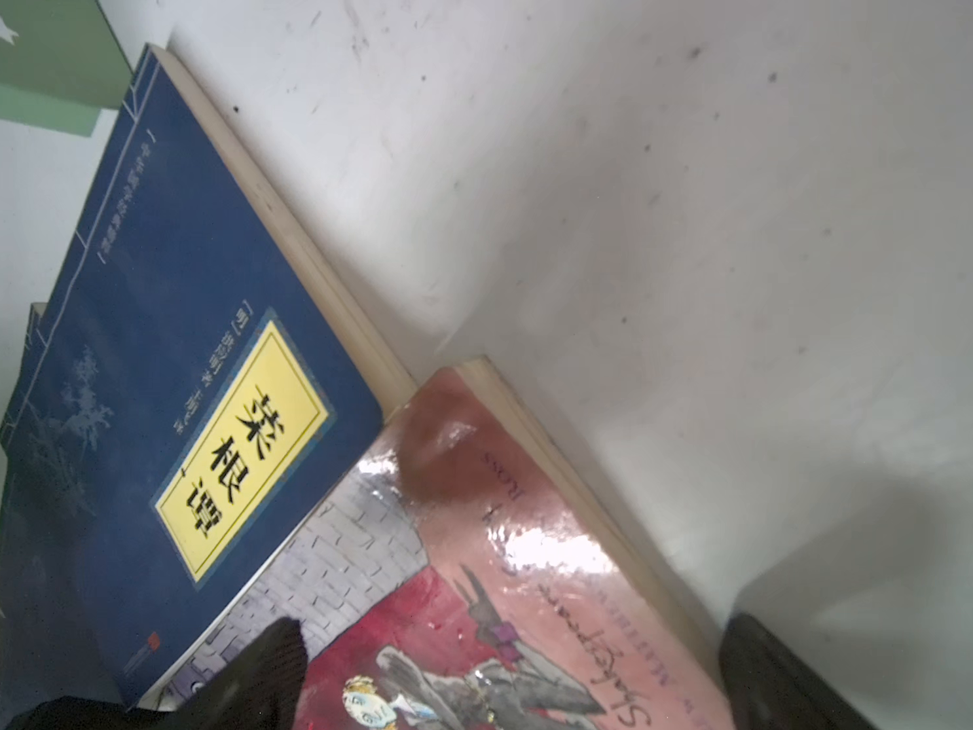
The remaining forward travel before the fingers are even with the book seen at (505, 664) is 0.01 meters.
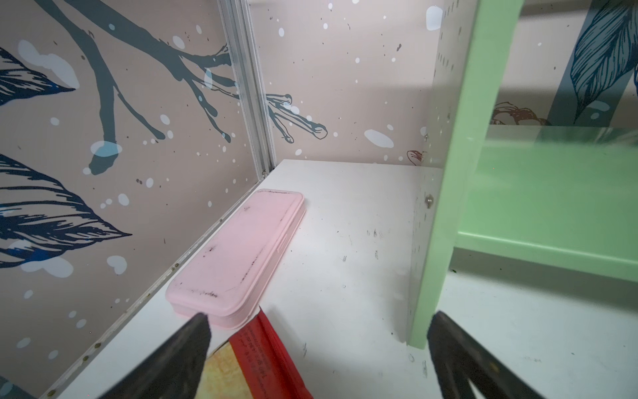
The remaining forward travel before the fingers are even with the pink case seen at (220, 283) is 0.10 meters.
